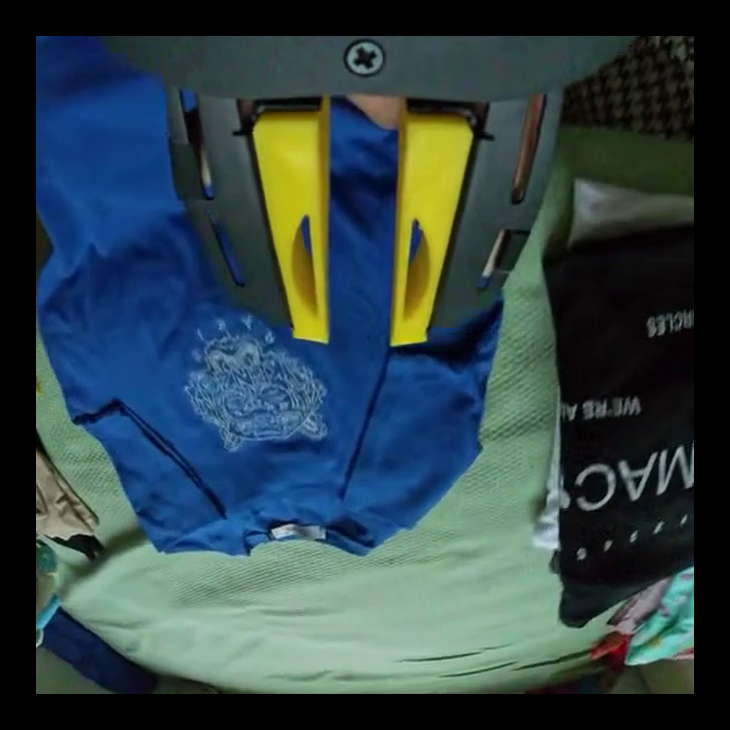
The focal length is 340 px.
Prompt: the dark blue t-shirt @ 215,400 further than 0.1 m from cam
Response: Yes

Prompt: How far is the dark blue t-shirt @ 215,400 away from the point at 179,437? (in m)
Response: 0.086

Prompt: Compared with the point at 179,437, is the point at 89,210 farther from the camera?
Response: No

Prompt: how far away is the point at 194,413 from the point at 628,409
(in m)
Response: 0.422

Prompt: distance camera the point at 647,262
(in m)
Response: 0.219

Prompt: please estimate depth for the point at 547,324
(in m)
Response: 0.304

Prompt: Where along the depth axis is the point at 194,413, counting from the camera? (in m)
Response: 0.352

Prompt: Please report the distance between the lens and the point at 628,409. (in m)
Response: 0.243

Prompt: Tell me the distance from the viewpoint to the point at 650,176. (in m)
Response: 0.240

